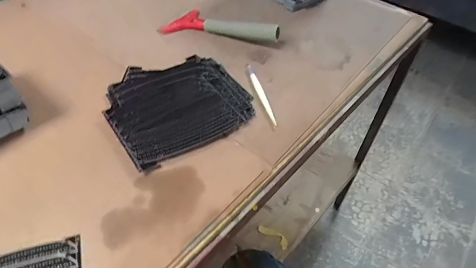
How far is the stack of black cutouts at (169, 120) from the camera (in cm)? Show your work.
Opposite edges: (114, 133), (233, 78)
Real size ≈ 19.2 cm
Size in the image = √((233 − 114)² + (133 − 78)²) = 131 px
Focal length ≈ 340 px
Distance = focal length × real size / size in the image = 340 × 19.2 / 131 = 49.8 cm
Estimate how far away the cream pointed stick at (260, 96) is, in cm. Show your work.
Opposite edges: (246, 65), (277, 126)
Real size ≈ 10.5 cm
Size in the image = √((277 − 246)² + (126 − 65)²) = 68 px
Distance = focal length × real size / size in the image = 340 × 10.5 / 68 = 52.5 cm
